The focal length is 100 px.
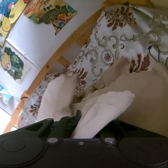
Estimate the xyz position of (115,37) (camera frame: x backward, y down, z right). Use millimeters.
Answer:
(-339, -185, 126)

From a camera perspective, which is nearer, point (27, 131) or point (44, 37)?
point (27, 131)

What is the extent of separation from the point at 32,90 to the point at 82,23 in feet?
2.33

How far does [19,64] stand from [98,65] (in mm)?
750

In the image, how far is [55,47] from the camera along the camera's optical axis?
692 millimetres

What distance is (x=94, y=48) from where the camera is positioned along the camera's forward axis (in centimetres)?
45.6

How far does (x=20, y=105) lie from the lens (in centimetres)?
76.2

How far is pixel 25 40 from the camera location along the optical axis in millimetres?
641

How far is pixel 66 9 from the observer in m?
0.54

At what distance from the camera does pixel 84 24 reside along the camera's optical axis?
21.77 inches

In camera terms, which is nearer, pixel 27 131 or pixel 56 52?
pixel 27 131

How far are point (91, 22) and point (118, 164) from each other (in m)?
0.68

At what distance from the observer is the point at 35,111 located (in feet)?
1.87

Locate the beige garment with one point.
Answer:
(99,110)

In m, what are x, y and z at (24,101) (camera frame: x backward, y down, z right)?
(-0.821, 0.164, -0.591)

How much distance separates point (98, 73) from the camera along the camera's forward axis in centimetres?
39.8

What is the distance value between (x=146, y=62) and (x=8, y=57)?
1.03m

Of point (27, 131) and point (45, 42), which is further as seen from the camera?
point (45, 42)
